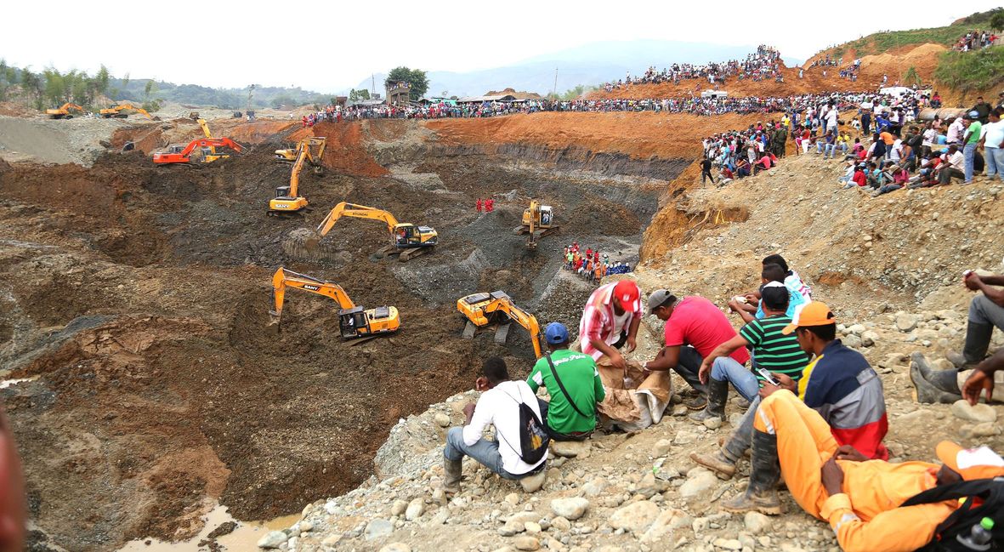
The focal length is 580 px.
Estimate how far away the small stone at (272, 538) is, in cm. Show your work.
Edges: (258, 540), (288, 540)
True size: about 32.6 cm
Size in the image = 288 - 258 = 30 px
Depth = focal length * true size / size in the image = 580 * 32.6 / 30 = 630.3 cm
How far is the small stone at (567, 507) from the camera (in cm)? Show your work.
Edges: (550, 506), (589, 505)
True size: about 32.5 cm
Size in the image = sqrt((589 - 550)^2 + (506 - 505)^2) = 39 px
Depth = focal length * true size / size in the image = 580 * 32.5 / 39 = 483.3 cm
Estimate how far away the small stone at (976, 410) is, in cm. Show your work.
Edges: (950, 408), (997, 416)
True size: about 34.3 cm
Size in the image = sqrt((997 - 950)^2 + (416 - 408)^2) = 48 px
Depth = focal length * true size / size in the image = 580 * 34.3 / 48 = 414.5 cm
